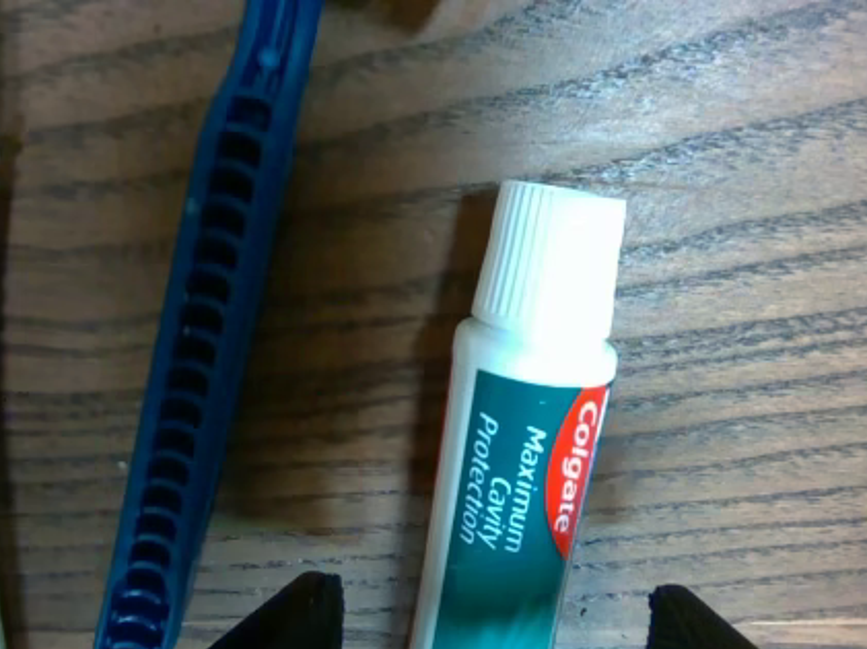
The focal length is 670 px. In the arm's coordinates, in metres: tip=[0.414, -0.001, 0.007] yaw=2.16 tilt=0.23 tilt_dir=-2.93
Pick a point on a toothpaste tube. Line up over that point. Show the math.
Toothpaste tube: pixel (522, 454)
Where the gripper would land: (487, 609)
Error right in the image ≈ 0.004 m
Error up in the image ≈ 0.025 m
Image right, in the arm's axes = (cos(yaw), sin(yaw)) = (cos(2.16), sin(2.16)) = (-0.556, 0.831)
Image up, in the arm's axes = (-sin(yaw), cos(yaw)) = (-0.831, -0.556)
Move = error right * image right + error up * image up = 0.004 * (-0.556, 0.831) + 0.025 * (-0.831, -0.556) = (-0.023, -0.011) m
Target = tip + move = (0.414, -0.001) + (-0.023, -0.011) = (0.391, -0.012) m
Length of the move = sqrt((-0.023)^2 + (-0.011)^2) = 0.025 m
Already lined up (within 0.02 m)? 0.025 >= 0.02, so no
